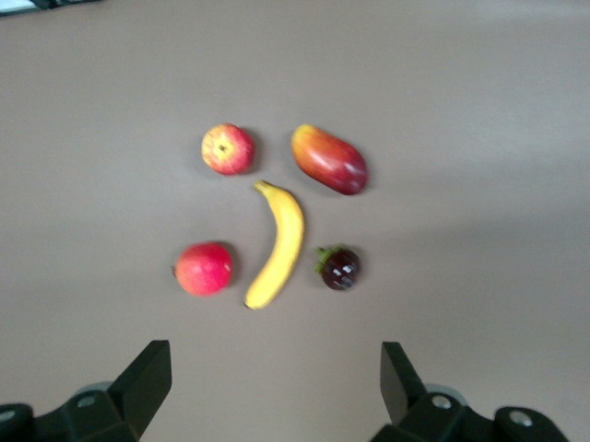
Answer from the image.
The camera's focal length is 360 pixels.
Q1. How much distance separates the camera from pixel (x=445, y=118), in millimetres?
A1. 503 mm

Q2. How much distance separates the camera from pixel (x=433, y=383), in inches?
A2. 22.0 in

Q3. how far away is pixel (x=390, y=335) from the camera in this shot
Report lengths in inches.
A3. 21.8 in

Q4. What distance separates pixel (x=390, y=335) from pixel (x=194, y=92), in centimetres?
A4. 47.5 cm

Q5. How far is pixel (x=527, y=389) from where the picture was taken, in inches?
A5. 21.5 in

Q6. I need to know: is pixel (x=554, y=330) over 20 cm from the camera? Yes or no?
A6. yes

